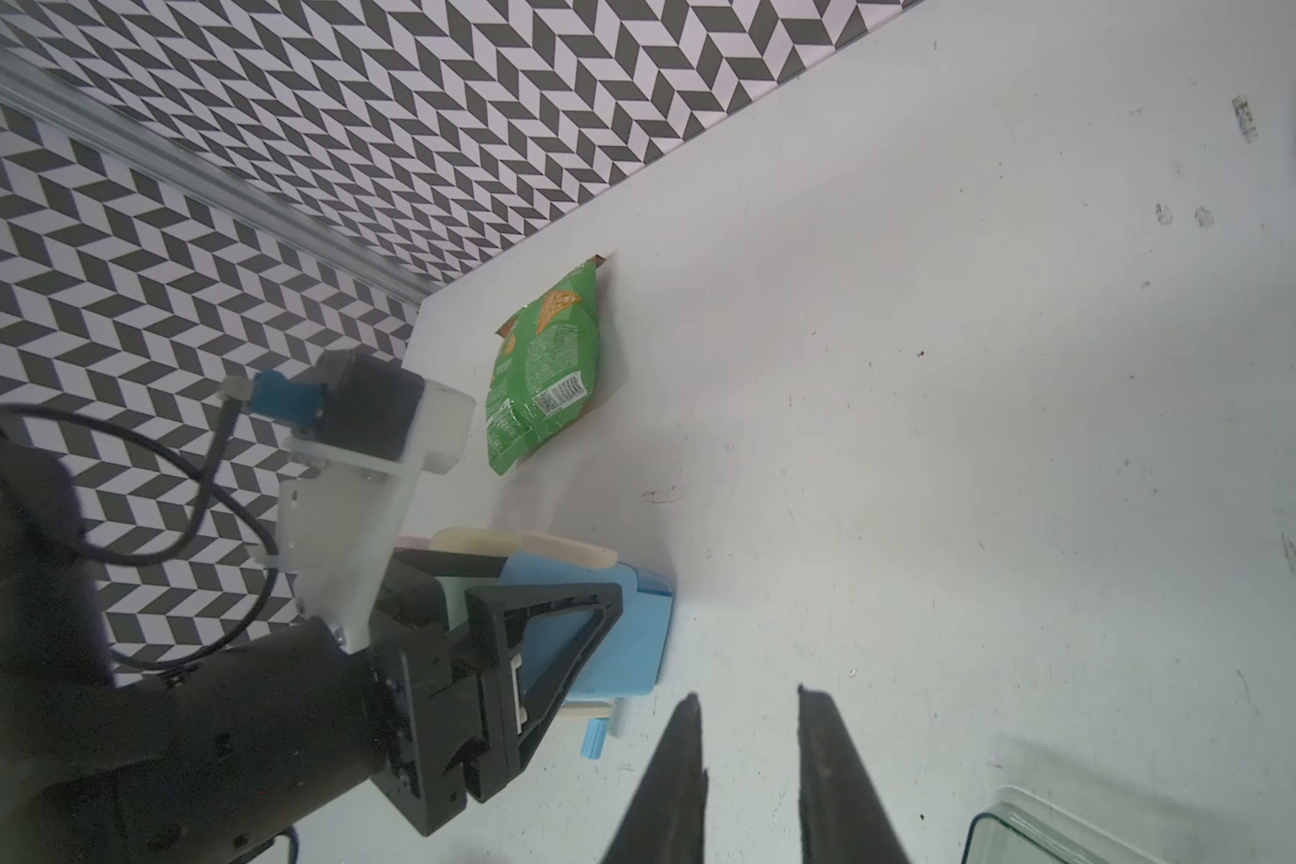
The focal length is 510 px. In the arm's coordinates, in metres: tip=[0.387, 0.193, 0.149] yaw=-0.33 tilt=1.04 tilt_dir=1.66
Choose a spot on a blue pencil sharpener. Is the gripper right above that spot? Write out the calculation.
Blue pencil sharpener: pixel (623, 635)
Where the gripper would land: (934, 703)
Gap right in the picture ≈ -0.133 m
Gap up in the picture ≈ 0.024 m
Picture right, in the arm's axes = (cos(yaw), sin(yaw)) = (cos(-0.33), sin(-0.33)) = (0.946, -0.324)
Picture up, in the arm's axes = (-sin(yaw), cos(yaw)) = (0.324, 0.946)
Move = gap right × picture right + gap up × picture up = -0.133 × (0.946, -0.324) + 0.024 × (0.324, 0.946) = (-0.118, 0.066) m
Goal = tip + move = (0.387, 0.193) + (-0.118, 0.066) = (0.269, 0.259) m
Length of the move = √((-0.118)² + 0.066²) = 0.135 m
Lined up (within 0.02 m)? 0.135 ≥ 0.02, so no
